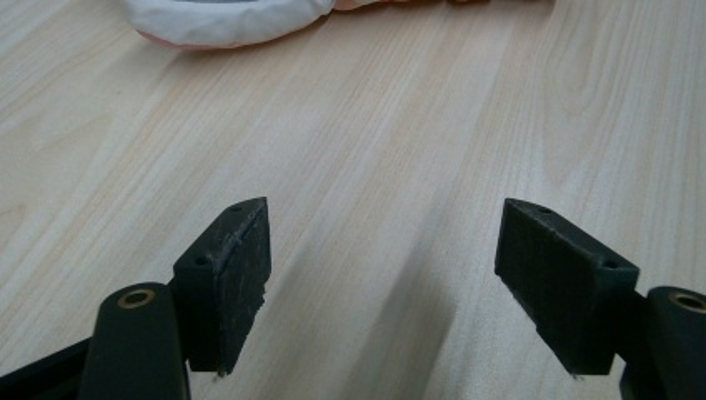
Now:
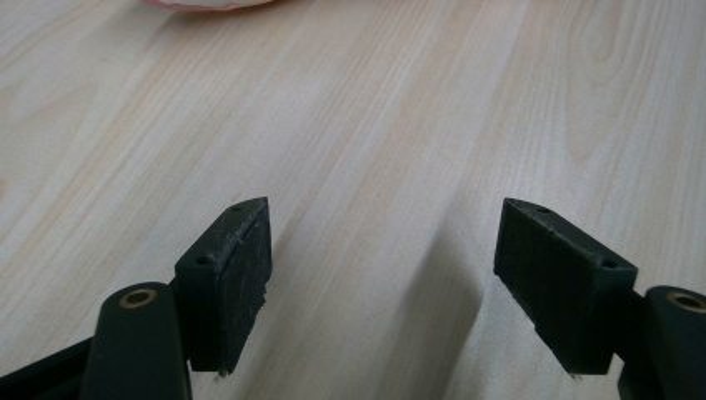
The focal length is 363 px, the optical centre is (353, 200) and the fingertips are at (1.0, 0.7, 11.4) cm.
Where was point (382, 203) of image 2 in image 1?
[372, 225]
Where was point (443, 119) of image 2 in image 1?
[430, 146]
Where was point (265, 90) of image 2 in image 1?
[265, 121]
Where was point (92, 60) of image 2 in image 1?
[107, 94]
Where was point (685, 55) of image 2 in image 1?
[652, 88]
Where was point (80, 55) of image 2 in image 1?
[97, 89]
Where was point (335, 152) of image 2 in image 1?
[330, 177]
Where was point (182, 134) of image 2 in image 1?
[188, 161]
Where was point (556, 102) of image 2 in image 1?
[535, 130]
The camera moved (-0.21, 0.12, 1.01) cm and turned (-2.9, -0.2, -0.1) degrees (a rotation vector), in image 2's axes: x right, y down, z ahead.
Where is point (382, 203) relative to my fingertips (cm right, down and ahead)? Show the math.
In image 1: (372, 225)
Lens distortion: small
Without the rotation = (372, 225) rotated by (2.9, 0.2, 0.1) degrees = (373, 207)
Shift in x = 373 - 382 = -9 px, too small to triangulate
Depth by eye ≈ 12.0 cm
Right of the camera = (x - centre x) × depth / focal length = (382 - 353) × 12.0 / 363 = 1.0 cm
Down from the camera = (y - centre y) × depth / focal length = (203 - 200) × 12.0 / 363 = 0.1 cm
Offset = (right, down, depth) - fingertips = (1.0, 0.1, 12.0) - (1.0, 0.7, 11.4) = (0.0, -0.6, 0.6) cm
Between the fingers? maybe
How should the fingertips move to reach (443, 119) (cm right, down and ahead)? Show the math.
In image 1: (430, 146)
Lens distortion: small
Without the rotation = (430, 146) rotated by (2.9, 0.2, 0.1) degrees = (432, 127)
Shift in x = 432 - 443 = -11 px
Pixels from centre = 432 - 353 = 79 px
Depth = (focal length × move right - pixels from centre × move ahead) / shift = (363 × (-0.21) - 79 × 1.01) / (-11) = (-76.23 - 79.79) / (-11) = -156.02 / (-11) = 14.2 cm
Right of the camera = (x - centre x) × depth / focal length = (443 - 353) × 14.2 / 363 = 3.5 cm
Down from the camera = (y - centre y) × depth / focal length = (119 - 200) × 14.2 / 363 = -3.2 cm
Offset = (right, down, depth) - fingertips = (3.5, -3.2, 14.2) - (1.0, 0.7, 11.4) = (2.5, -3.9, 2.8) cm
Between the fingers? no
